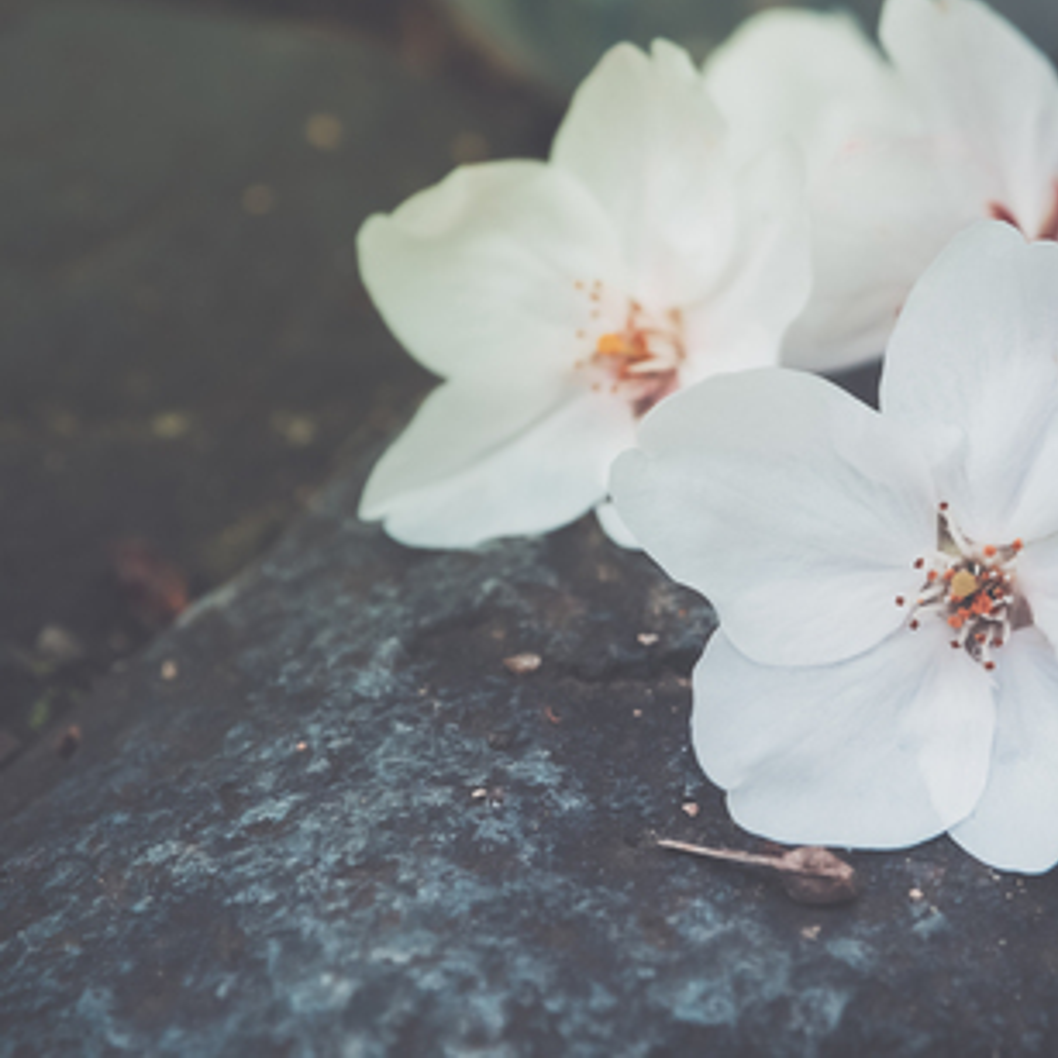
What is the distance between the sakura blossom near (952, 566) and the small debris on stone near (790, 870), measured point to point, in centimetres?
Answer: roughly 1.9 centimetres
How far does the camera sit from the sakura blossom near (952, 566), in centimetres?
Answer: roughly 12.3 centimetres
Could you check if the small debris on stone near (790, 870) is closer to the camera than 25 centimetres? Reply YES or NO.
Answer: YES
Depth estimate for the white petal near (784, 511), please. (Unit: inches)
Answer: roughly 4.7 inches
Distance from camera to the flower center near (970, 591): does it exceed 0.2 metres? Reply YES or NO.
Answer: NO
